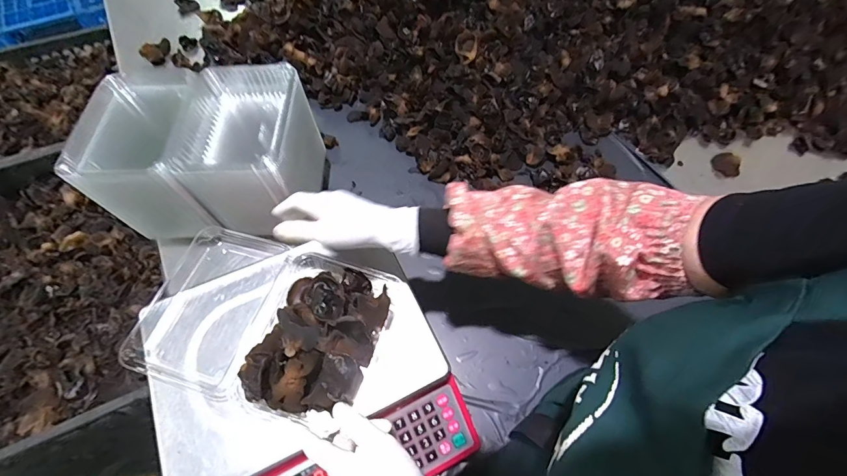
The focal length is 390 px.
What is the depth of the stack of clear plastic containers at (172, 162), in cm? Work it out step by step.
Edges: (53, 167), (325, 155)
Physical size: about 39.4 cm
Apparent size = sqrt((325 - 53)^2 + (167 - 155)^2) = 272 px
Depth = focal length * physical size / apparent size = 390 * 39.4 / 272 = 56.5 cm
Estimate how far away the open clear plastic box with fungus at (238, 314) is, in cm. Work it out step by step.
Edges: (311, 243), (213, 401)
Physical size: about 19.8 cm
Apparent size = sqrt((311 - 213)^2 + (401 - 243)^2) = 186 px
Depth = focal length * physical size / apparent size = 390 * 19.8 / 186 = 41.5 cm
